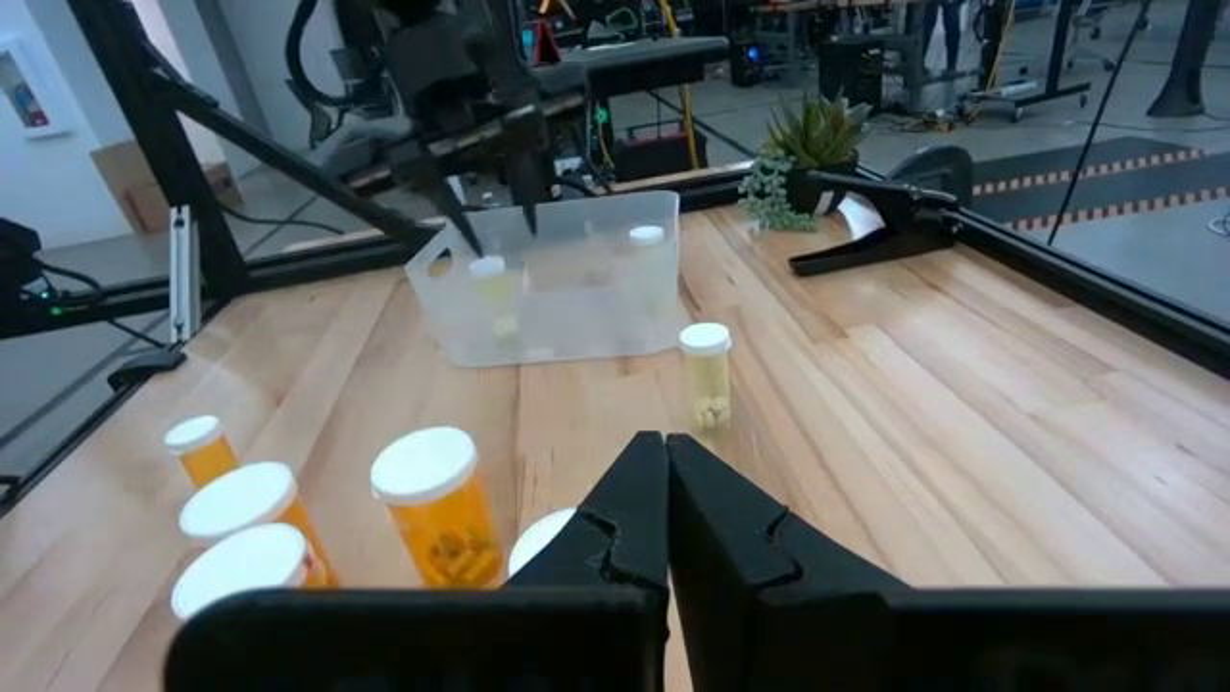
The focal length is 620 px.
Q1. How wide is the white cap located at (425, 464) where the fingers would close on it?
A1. I'd say 45 mm.

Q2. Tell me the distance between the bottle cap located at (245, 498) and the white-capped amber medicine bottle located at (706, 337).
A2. That's roughly 231 mm.

